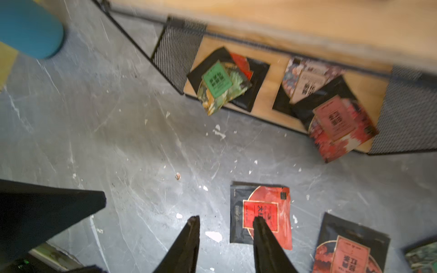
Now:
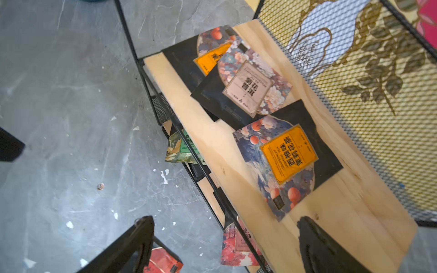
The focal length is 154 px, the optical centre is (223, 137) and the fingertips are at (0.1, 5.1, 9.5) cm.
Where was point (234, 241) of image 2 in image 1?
[325, 135]
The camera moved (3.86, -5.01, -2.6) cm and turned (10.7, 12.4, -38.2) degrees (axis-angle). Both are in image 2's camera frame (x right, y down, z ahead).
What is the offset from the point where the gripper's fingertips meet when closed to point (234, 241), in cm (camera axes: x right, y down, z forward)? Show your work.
In image 1: (325, 135)
Lens distortion: small, but non-square pixels can throw off triangulation
Depth by eye ~ 24.8 cm
Right of the camera ~ 1.7 cm
Down from the camera ~ 15.6 cm
From the fingertips = (right, down, depth) - fingertips = (1.7, 15.6, 24.8) - (0.1, 5.1, 9.5) = (1.6, 10.5, 15.3) cm
Between the fingers? no
